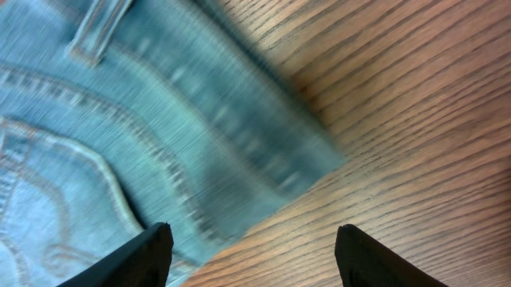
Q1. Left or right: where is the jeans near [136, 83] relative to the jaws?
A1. left

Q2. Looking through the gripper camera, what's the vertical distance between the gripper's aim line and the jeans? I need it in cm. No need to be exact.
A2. up: 3 cm

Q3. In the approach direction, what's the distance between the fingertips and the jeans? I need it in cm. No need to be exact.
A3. 11 cm

